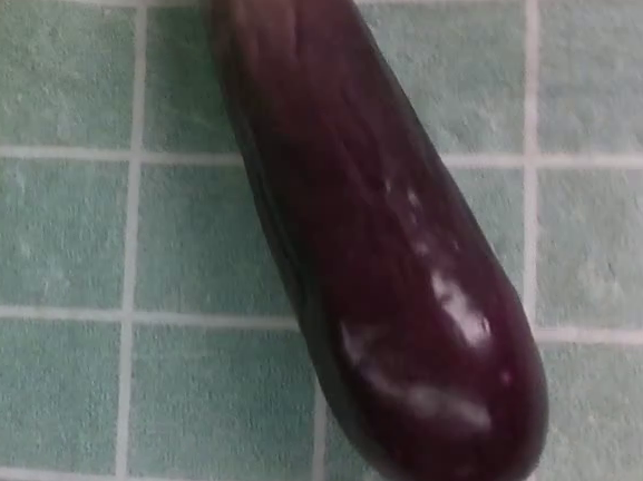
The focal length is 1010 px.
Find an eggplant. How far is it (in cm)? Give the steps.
Pixel: (422, 350)
Edge pixels: (261, 223), (439, 156)
Apparent size = sqrt((439 - 261)**2 + (223 - 156)**2) = 190 px
Real size ~ 4.0 cm
Distance = focal length * real size / apparent size = 1010 * 4.0 / 190 = 21.3 cm
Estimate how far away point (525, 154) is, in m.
0.240
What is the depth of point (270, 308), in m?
0.247
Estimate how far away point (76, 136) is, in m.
0.256
